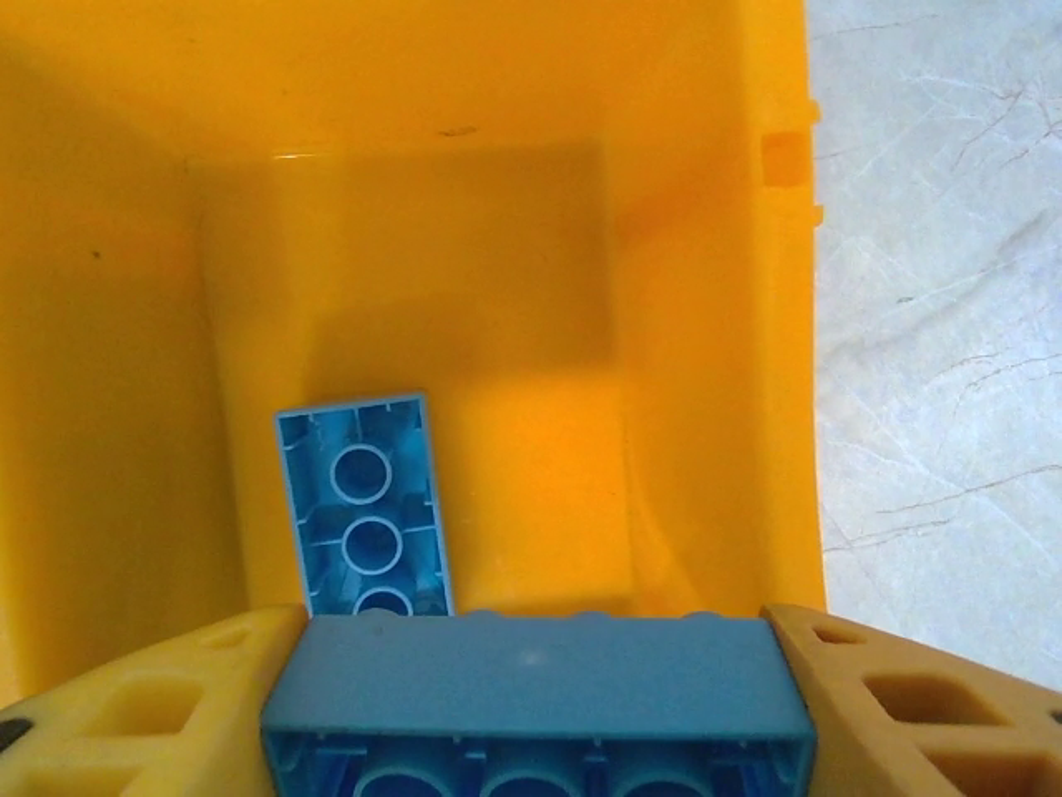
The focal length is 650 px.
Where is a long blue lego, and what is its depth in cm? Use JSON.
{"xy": [535, 698], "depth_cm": 6.3}
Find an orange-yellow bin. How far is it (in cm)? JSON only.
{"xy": [714, 249], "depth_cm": 11.0}
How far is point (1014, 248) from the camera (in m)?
0.175
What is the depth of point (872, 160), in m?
0.168
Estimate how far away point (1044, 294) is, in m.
0.177
